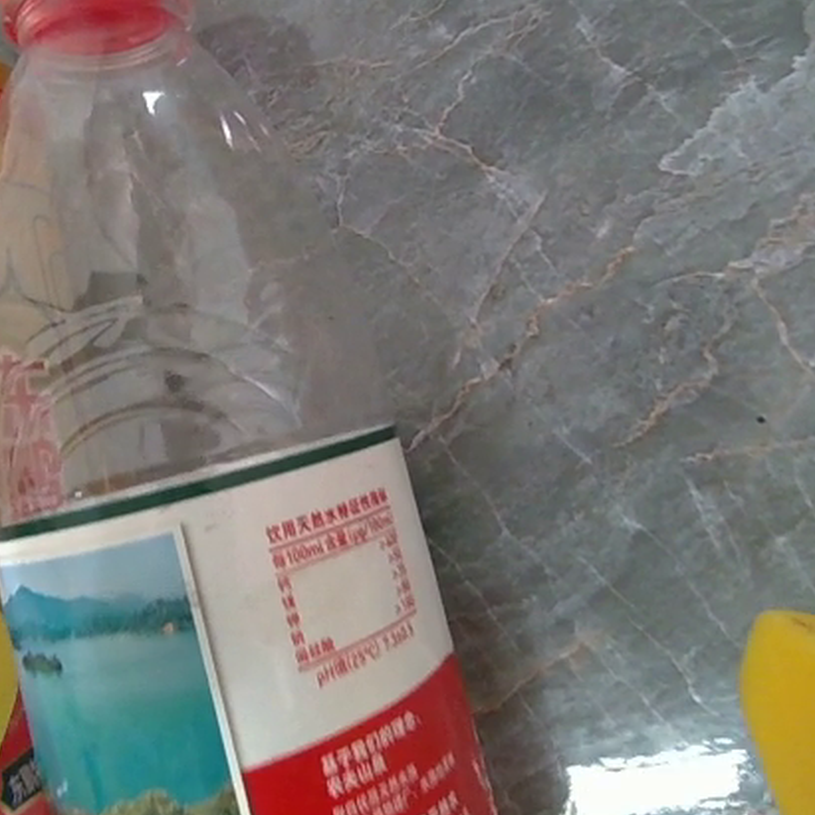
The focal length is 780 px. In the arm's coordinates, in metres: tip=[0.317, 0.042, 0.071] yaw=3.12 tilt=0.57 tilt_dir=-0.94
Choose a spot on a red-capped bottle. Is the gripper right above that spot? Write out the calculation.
Red-capped bottle: pixel (223, 607)
Where the gripper would land: (418, 606)
Offset right in the image: about -0.019 m
Offset up in the image: about 0.004 m
Image right, in the arm's axes = (cos(yaw), sin(yaw)) = (cos(3.12), sin(3.12)) = (-1.000, 0.022)
Image up, in the arm's axes = (-sin(yaw), cos(yaw)) = (-0.022, -1.000)
Move = offset right * image right + offset up * image up = -0.019 * (-1.000, 0.022) + 0.004 * (-0.022, -1.000) = (0.019, -0.004) m
Target = tip + move = (0.317, 0.042) + (0.019, -0.004) = (0.336, 0.038) m
Length of the move = sqrt(0.019^2 + (-0.004)^2) = 0.019 m
Lined up (within 0.02 m)? 0.019 < 0.02, so yes
